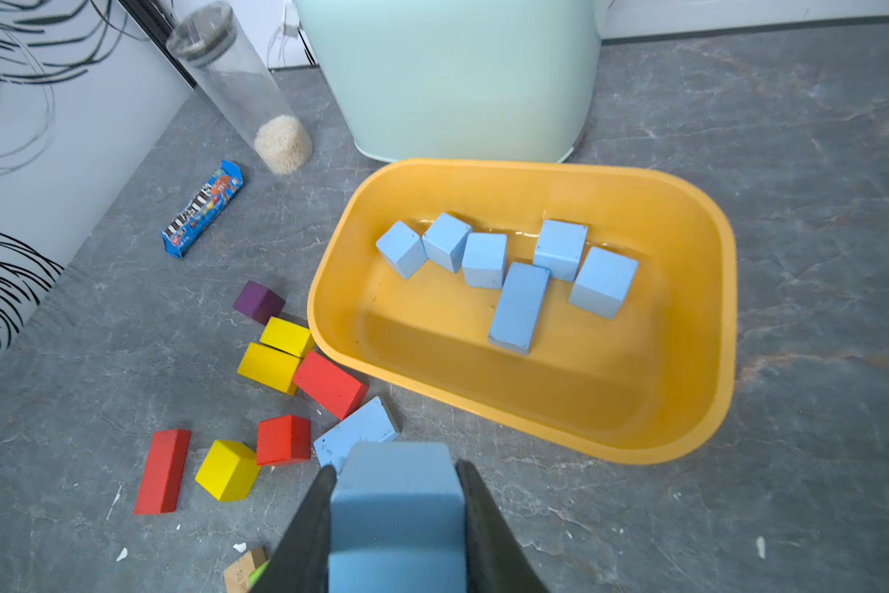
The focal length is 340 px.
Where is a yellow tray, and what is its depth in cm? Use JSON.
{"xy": [553, 437], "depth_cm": 16.9}
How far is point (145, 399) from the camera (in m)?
0.350
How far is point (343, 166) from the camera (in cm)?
40.3
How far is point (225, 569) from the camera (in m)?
0.242
